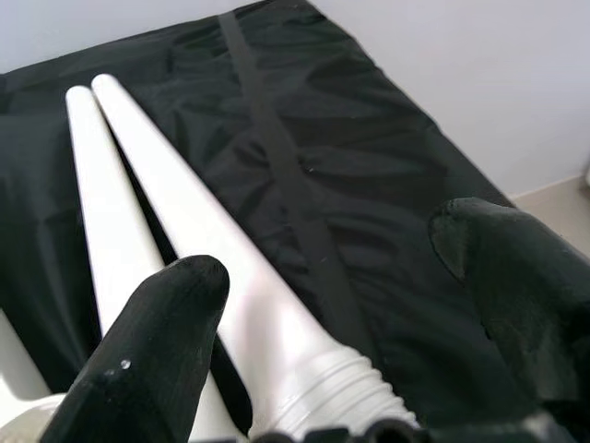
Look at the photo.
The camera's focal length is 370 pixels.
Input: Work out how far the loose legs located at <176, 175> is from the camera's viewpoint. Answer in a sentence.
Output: The distance between the lens and the loose legs located at <176, 175> is 184 mm.
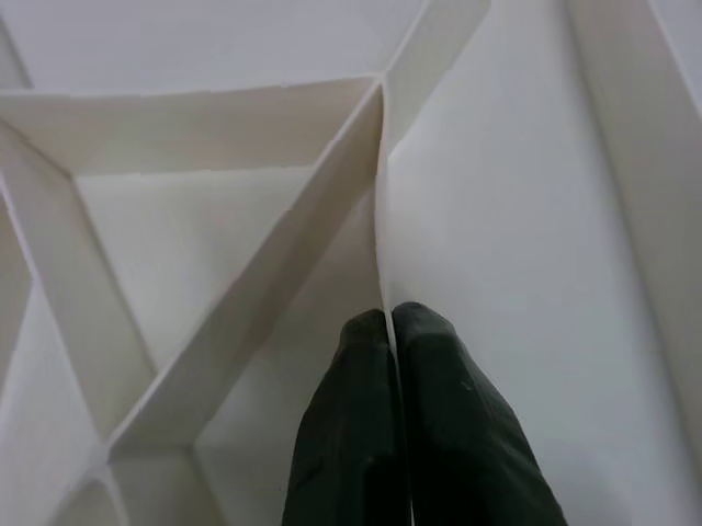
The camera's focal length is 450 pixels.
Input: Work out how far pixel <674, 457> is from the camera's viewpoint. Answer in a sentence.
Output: The distance between the lens and pixel <674, 457> is 99 mm.
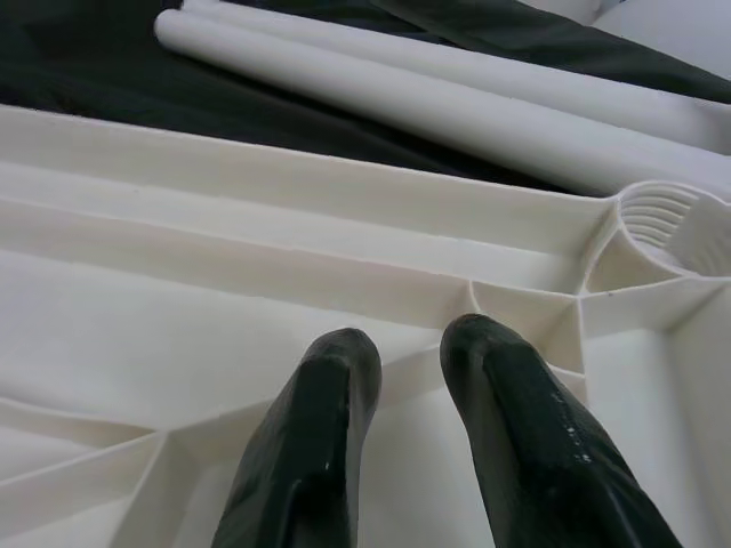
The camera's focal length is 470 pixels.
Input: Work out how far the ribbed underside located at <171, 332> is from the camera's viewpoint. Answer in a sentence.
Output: The distance between the lens and the ribbed underside located at <171, 332> is 146 mm.
